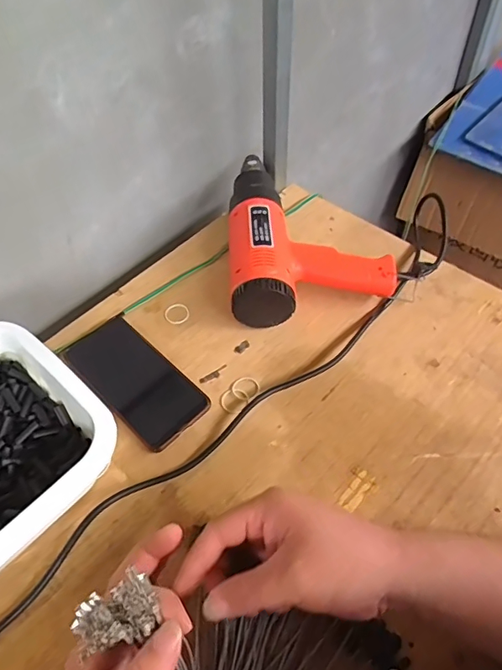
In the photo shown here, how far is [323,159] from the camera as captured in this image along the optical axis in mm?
993

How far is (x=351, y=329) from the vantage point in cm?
55.7

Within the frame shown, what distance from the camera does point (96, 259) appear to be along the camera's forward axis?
639 mm

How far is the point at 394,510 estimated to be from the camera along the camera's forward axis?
0.430 metres

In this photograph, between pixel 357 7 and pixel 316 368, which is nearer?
pixel 316 368

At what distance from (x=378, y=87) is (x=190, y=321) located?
0.714 m

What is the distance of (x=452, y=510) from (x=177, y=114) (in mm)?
555

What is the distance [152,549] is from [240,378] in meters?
0.216

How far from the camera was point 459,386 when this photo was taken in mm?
507

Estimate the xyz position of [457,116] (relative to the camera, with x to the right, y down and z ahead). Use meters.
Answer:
(0.526, -0.558, 1.232)

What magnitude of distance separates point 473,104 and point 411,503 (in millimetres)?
1196

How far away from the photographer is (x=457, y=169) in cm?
117.2

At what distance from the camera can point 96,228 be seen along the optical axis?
61.4 centimetres

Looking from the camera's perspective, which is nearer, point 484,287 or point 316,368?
point 316,368

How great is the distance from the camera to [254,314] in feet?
1.762

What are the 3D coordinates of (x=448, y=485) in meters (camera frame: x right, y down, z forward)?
(0.182, 0.138, 0.443)

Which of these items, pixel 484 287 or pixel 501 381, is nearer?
pixel 501 381

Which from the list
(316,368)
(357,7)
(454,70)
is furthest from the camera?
(454,70)

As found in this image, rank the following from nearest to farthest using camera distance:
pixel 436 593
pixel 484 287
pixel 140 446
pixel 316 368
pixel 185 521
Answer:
1. pixel 436 593
2. pixel 185 521
3. pixel 140 446
4. pixel 316 368
5. pixel 484 287

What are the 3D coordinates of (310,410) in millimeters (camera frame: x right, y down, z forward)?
(61, 78, 494)

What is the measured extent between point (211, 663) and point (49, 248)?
17.84 inches

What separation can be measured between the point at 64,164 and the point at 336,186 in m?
0.673

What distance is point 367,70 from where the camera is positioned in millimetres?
927
